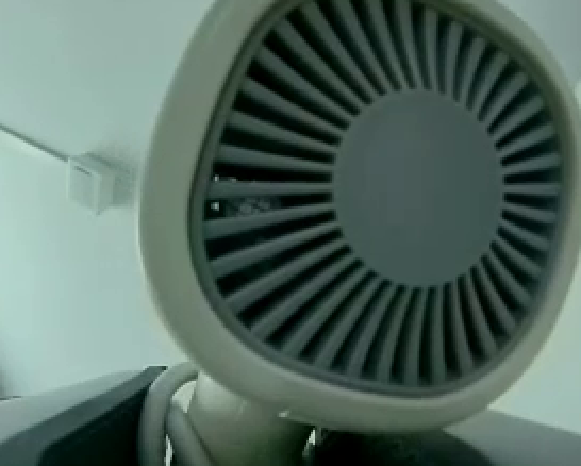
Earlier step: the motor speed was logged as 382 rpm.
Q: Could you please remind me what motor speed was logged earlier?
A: 382 rpm
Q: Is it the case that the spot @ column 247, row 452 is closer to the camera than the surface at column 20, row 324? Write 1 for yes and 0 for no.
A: 1
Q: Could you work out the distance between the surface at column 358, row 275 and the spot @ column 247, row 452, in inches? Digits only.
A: 2.5
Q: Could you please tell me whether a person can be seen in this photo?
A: No, there is no person visible in the photo.
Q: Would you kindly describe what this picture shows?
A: A close-up of a fan-like device with a pale casing and grey slats radiating from a plain round centre, with a looped cord beside its neck and a small pale box on the surface behind it.
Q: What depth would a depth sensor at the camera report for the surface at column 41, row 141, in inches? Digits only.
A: 20.2
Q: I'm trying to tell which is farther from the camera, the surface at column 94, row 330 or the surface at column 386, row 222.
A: surface at column 94, row 330
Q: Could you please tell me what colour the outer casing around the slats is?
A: The outer casing is a pale cream or off-white colour.
